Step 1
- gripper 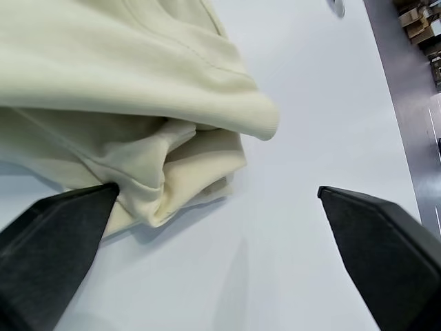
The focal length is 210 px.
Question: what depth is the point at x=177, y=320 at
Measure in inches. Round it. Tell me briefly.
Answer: Approximately 4 inches.

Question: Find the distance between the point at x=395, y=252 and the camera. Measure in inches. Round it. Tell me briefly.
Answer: Roughly 2 inches from the viewpoint.

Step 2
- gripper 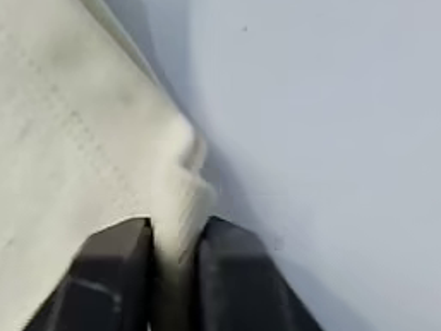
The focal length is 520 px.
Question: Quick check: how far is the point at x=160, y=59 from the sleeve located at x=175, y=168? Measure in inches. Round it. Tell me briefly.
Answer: Looks like 1 inch.

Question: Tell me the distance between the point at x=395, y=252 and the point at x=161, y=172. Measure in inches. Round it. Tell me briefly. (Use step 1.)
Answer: Approximately 3 inches.

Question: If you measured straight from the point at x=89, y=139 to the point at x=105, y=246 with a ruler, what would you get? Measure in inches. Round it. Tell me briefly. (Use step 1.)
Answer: About 2 inches.

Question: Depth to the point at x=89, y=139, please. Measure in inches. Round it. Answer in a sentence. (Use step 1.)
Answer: I'd say 3 inches.

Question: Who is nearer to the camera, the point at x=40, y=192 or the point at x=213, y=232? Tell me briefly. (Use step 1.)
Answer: The point at x=40, y=192, I think.

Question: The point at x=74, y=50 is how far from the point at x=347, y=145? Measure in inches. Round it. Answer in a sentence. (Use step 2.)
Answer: I get 2 inches.

